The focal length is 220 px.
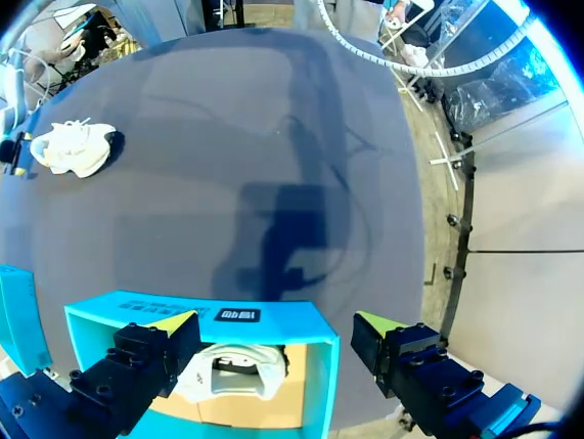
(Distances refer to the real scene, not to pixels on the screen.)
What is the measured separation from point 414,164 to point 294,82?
29.7cm

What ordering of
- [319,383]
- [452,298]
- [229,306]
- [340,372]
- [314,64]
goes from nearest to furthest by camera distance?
[319,383], [229,306], [340,372], [314,64], [452,298]

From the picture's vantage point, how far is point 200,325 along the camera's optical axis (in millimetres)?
202

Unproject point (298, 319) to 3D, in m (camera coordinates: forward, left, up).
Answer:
(0.246, -0.009, -0.123)

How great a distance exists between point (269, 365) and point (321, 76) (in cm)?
52.6

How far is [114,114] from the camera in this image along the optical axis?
0.332 m

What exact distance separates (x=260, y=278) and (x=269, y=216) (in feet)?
0.328

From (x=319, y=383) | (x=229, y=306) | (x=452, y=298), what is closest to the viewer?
(x=319, y=383)

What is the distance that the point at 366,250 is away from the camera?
35.4 centimetres

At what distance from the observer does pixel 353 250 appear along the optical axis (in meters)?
0.351

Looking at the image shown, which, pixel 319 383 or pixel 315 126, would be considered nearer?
pixel 319 383

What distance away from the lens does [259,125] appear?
1.180 ft

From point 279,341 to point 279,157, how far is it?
0.281 meters

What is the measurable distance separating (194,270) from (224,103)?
310 millimetres

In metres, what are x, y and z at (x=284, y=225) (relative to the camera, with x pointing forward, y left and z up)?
(0.343, 0.011, -0.010)

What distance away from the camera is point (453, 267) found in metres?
1.235

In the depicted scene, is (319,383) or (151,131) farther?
(151,131)

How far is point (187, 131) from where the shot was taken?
0.345m

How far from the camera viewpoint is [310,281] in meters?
0.337

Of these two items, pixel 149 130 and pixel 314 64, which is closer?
pixel 149 130

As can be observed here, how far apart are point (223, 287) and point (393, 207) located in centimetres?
32.7

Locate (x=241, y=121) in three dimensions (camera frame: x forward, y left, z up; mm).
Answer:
(357, 88, 180)

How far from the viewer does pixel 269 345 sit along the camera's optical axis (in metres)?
0.245
